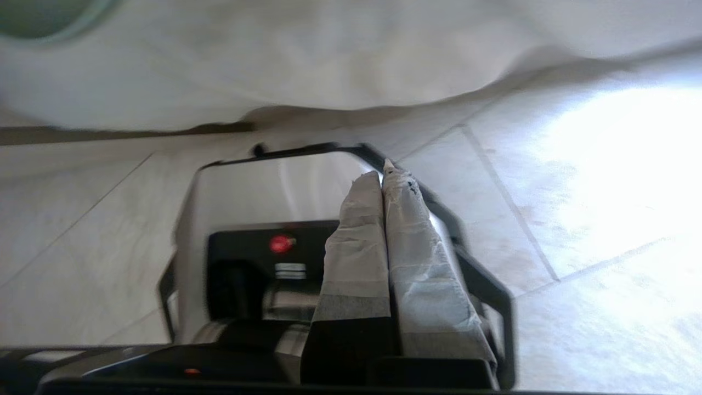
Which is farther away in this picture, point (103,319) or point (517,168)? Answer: Point (103,319).
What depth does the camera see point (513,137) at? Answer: About 62.5 cm.
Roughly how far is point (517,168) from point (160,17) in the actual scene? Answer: About 59.1 cm.
